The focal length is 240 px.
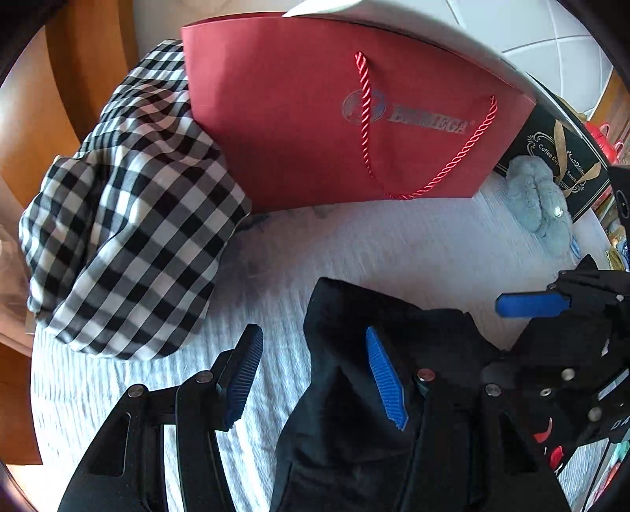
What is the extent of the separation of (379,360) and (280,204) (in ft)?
0.410

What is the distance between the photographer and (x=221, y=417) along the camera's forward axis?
6.1 cm

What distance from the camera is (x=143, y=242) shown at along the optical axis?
80 mm

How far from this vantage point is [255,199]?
0.162 m

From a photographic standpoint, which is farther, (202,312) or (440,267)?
(440,267)

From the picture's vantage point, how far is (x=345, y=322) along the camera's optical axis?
0.427 ft

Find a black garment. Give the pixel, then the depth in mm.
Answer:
(354, 414), 112 mm

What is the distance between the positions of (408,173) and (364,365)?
0.457ft

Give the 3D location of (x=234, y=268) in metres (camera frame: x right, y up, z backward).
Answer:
(-0.049, -0.001, -0.146)

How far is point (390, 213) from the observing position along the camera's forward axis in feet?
0.598

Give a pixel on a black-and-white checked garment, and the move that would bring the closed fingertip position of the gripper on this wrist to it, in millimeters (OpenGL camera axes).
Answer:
(129,236), offset (-72, 46, 56)

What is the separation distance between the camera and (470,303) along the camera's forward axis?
15.2 cm

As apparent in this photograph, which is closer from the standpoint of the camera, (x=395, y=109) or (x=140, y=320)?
(x=140, y=320)

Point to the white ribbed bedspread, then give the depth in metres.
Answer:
(393, 244), 0.168 metres

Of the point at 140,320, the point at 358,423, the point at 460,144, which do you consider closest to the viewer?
the point at 140,320

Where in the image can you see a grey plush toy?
(539, 197)

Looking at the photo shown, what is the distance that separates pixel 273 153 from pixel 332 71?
0.198 feet

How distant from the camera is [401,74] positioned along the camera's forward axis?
3.53 inches

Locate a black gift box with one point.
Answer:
[559,158]

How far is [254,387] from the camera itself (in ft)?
0.378

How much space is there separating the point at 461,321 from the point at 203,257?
149mm

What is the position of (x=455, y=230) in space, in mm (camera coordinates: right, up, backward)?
(125, 31, -184)

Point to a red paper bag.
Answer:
(334, 118)
